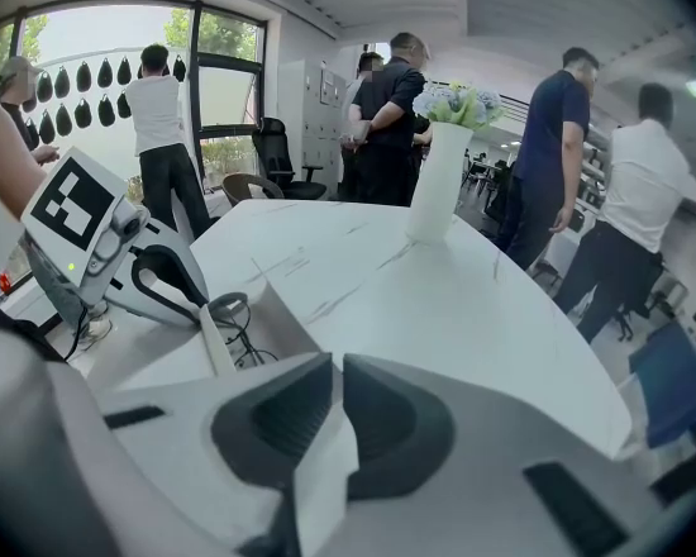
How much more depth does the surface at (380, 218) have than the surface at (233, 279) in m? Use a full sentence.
Relative to the surface at (233, 279), the surface at (380, 218) is further back by 0.227 m.
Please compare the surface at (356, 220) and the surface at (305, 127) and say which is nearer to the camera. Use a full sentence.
Looking at the surface at (356, 220) and the surface at (305, 127), what sits nearer the lens is the surface at (356, 220).
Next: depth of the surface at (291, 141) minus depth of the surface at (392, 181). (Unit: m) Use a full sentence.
With the surface at (392, 181) set to zero depth, the surface at (291, 141) sits at 0.906 m.
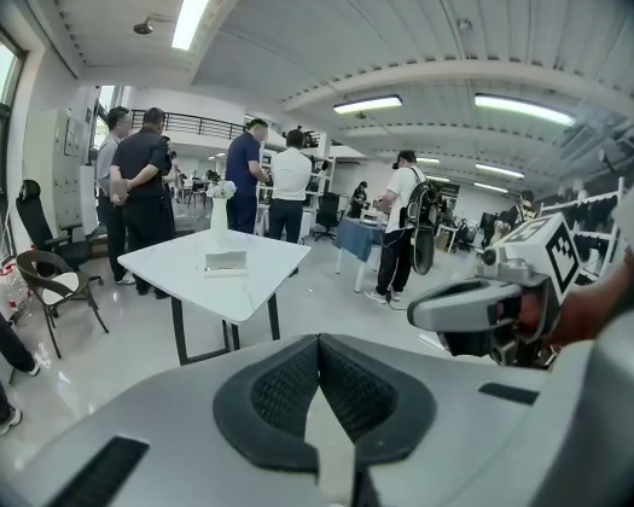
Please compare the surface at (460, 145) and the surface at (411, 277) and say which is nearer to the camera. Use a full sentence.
Looking at the surface at (460, 145) and the surface at (411, 277), what sits nearer the lens is the surface at (411, 277).
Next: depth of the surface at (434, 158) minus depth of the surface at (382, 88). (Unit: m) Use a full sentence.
With the surface at (382, 88) set to zero depth, the surface at (434, 158) sits at 2.334 m.
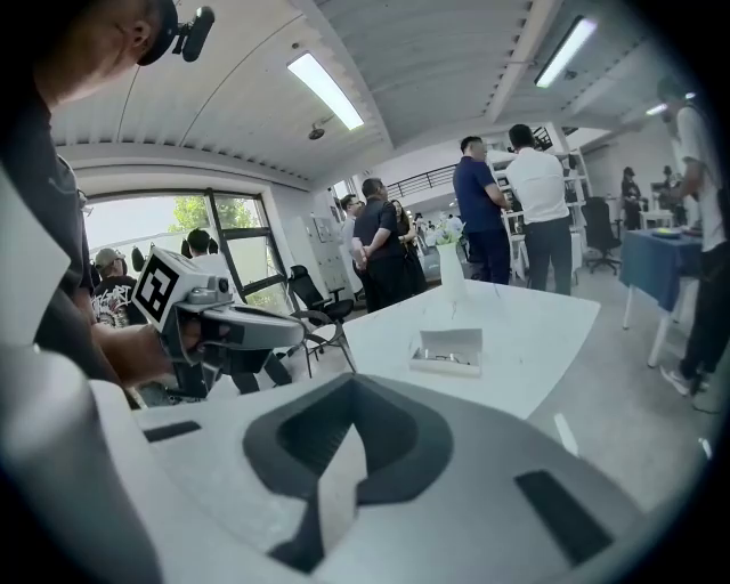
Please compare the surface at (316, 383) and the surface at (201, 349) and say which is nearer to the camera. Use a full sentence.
Looking at the surface at (316, 383) and the surface at (201, 349), what sits nearer the lens is the surface at (316, 383).
